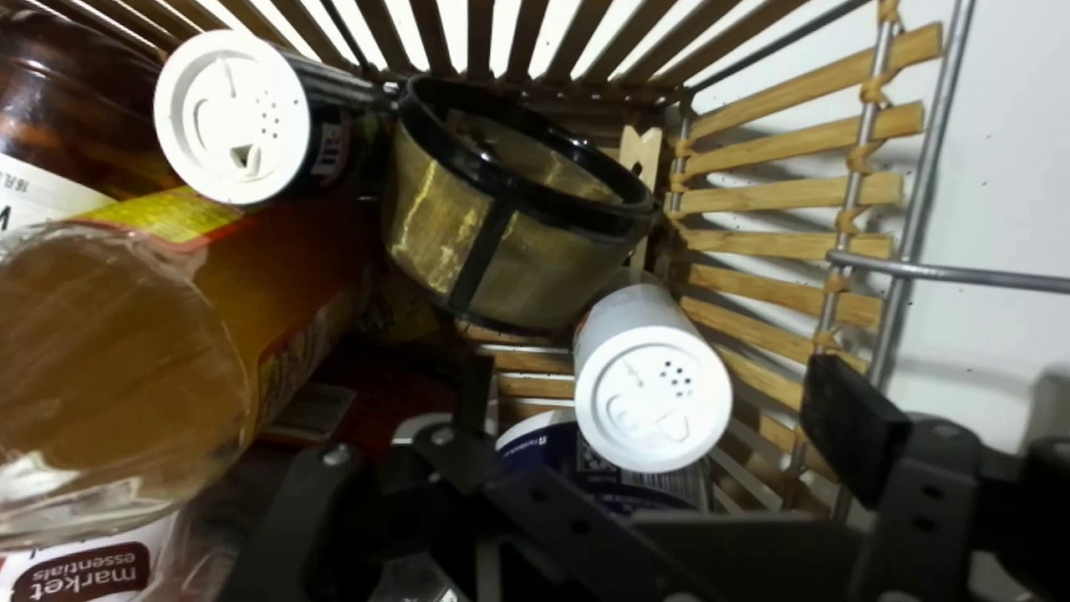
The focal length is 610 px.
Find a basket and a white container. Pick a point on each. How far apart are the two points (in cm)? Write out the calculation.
Basket: pixel (689, 80), depth ≈ 21.9 cm
White container: pixel (652, 374), depth ≈ 16.2 cm
Difference in the image plane ≈ 10.1 cm
Depth difference = 21.9 - 16.2 = 5.7 cm
Total distance = √(difference in the image plane² + depth difference²) = √(10.1² + 5.7²) = 11.6 cm
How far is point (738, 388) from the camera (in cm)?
21.9
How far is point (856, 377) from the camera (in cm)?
14.1
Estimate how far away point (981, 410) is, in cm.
28.3
